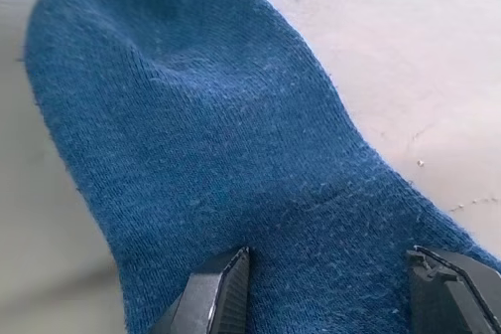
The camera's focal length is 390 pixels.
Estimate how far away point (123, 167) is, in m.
0.10
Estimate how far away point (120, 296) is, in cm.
10.1
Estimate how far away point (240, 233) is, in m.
0.10
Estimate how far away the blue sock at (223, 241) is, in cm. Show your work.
True size ~ 7.9 cm
Edge pixels: (127, 328), (353, 126)
Size in pixels = sqrt((353 - 127)**2 + (328 - 126)**2) = 303 px
Distance from the camera = focal length * true size / size in pixels = 390 * 7.9 / 303 = 10.2 cm
